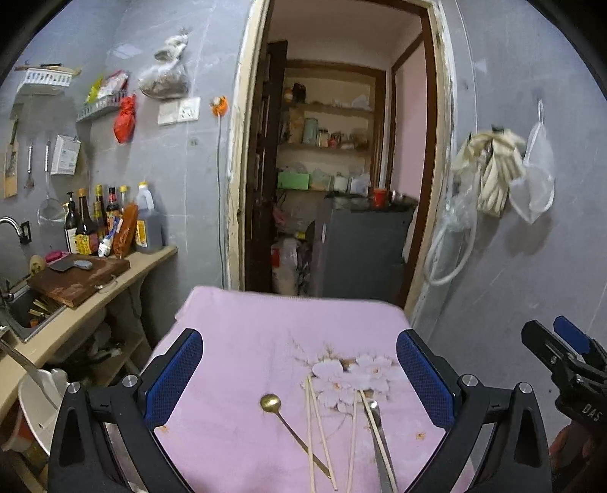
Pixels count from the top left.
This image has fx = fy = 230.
Please tell me the depth of the chopsticks located at (309, 428) as seen from the camera. (in millimetres) Reply in plain English.
From the lens, the chopsticks located at (309, 428) is about 242 millimetres away.
Judging from the image, how far is the chopsticks located at (309, 428) from pixel (407, 381)? (in millimetres) Reply in plain English.
As the crow flies, the chopsticks located at (309, 428) to pixel (407, 381) is 180 millimetres.
How far does the camera sit from pixel (290, 77)? (in millimetres) Reply in plain English.
Relative to the camera, pixel (290, 77) sits at a depth of 1588 millimetres.
What's the depth to pixel (236, 341)? (in millimetres) Reply in plain English.
Pixel (236, 341) sits 390 millimetres from the camera.
